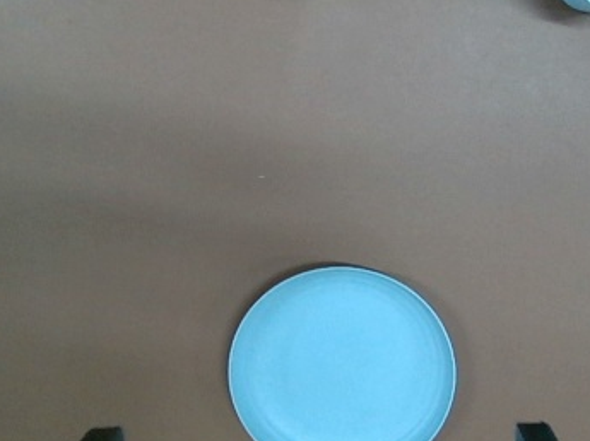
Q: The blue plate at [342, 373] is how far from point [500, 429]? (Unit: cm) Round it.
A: Straight-line distance, point [500, 429] to the blue plate at [342, 373]: 16 cm.
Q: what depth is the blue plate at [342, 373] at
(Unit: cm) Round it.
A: The distance between the camera and the blue plate at [342, 373] comes out to 61 cm.
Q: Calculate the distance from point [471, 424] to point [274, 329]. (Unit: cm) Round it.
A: A string stretched from point [471, 424] to point [274, 329] would measure 20 cm.
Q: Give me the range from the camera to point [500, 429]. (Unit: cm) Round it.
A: Point [500, 429] has a depth from the camera of 60 cm.
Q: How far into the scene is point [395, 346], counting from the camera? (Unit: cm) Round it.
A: The camera sees point [395, 346] at a depth of 60 cm.
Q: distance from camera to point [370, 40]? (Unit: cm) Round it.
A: From where the picture was taken, point [370, 40] is about 55 cm away.
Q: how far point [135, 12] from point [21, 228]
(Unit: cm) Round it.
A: Straight-line distance, point [135, 12] to point [21, 228]: 22 cm.
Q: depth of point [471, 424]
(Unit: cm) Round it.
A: Point [471, 424] sits 61 cm from the camera.
